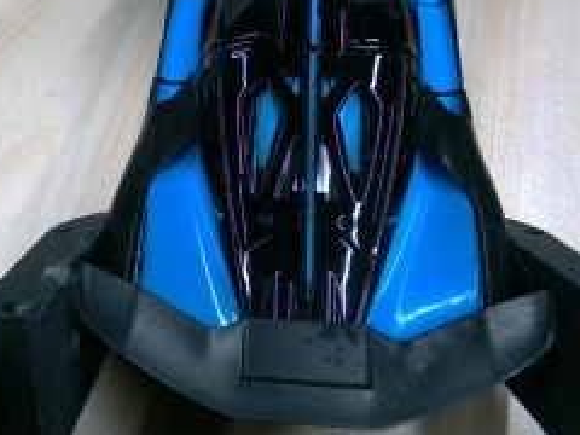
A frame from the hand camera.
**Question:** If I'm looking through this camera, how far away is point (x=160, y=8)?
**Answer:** 147 millimetres

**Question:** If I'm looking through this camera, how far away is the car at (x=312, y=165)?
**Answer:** 79 millimetres

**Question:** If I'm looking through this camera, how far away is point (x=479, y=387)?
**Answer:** 66 millimetres

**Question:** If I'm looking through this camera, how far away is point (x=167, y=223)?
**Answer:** 76 millimetres

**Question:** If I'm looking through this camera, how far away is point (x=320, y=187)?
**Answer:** 78 millimetres

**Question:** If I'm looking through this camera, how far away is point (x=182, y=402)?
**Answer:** 98 millimetres

